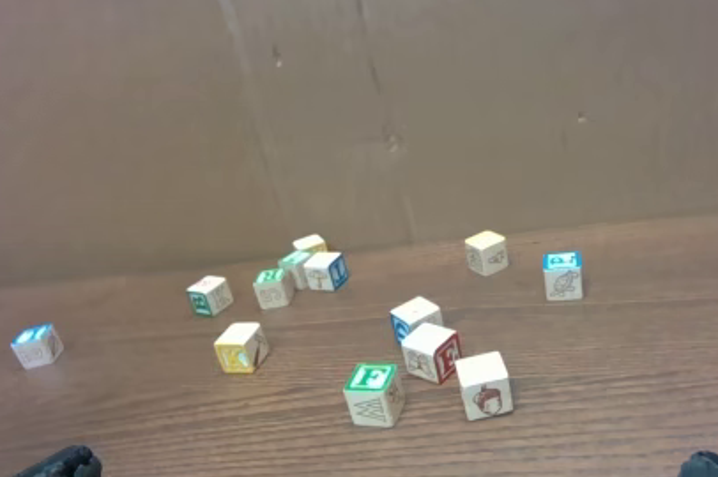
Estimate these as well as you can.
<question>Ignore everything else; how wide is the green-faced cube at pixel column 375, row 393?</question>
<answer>I'd say 1.5 inches.</answer>
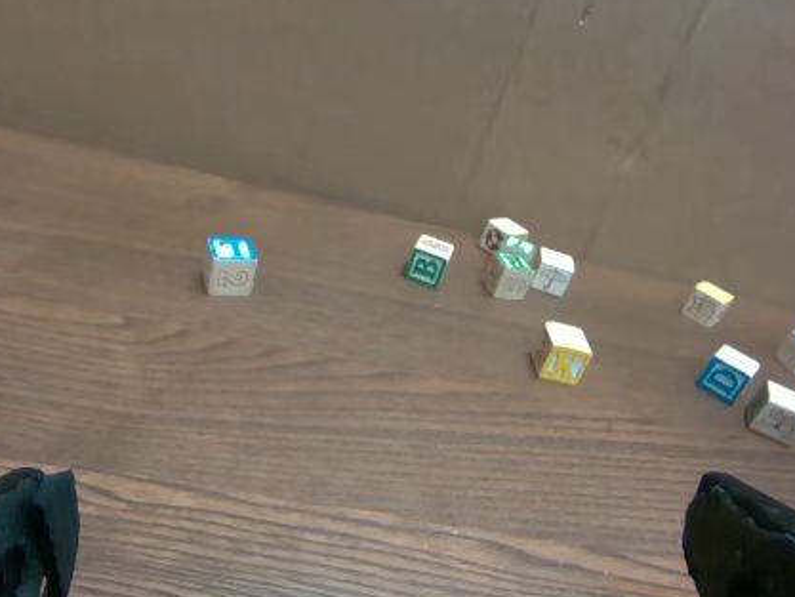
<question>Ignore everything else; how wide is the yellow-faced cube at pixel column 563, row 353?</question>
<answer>I'd say 1.4 inches.</answer>
